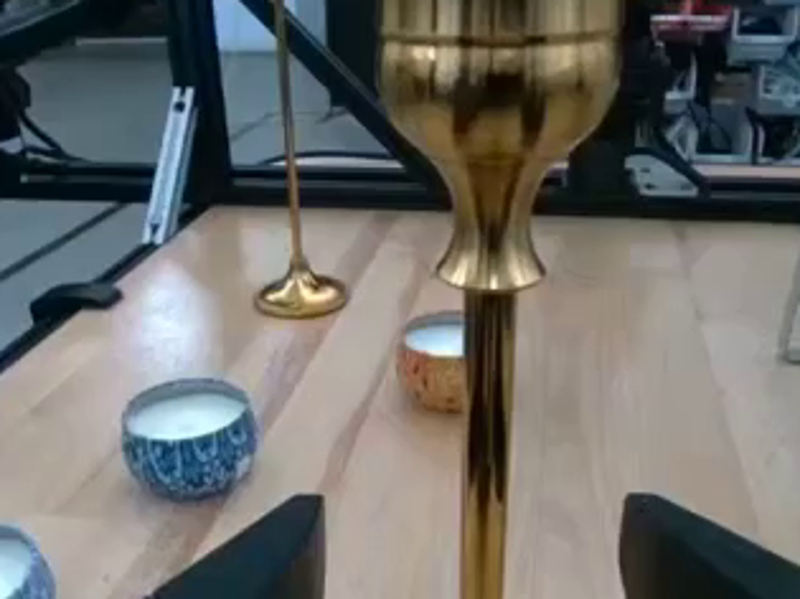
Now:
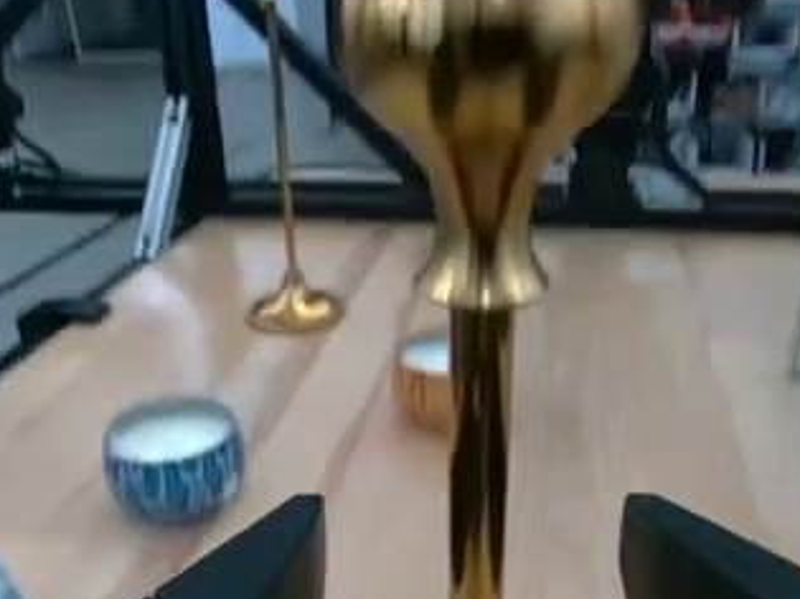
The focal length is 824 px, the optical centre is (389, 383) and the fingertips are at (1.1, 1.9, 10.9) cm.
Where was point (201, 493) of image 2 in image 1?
[216, 470]
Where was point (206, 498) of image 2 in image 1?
[221, 475]
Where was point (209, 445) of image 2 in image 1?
[222, 425]
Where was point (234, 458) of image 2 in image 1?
[247, 437]
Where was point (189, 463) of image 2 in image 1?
[203, 441]
